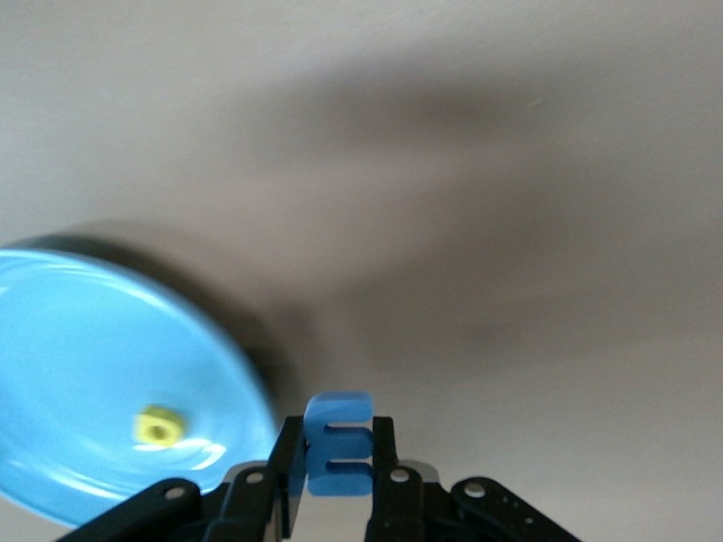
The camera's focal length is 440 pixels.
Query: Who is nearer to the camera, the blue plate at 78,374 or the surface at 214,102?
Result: the surface at 214,102
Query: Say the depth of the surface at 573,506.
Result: 9.8 inches
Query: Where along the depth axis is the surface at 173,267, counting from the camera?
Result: 8.0 inches
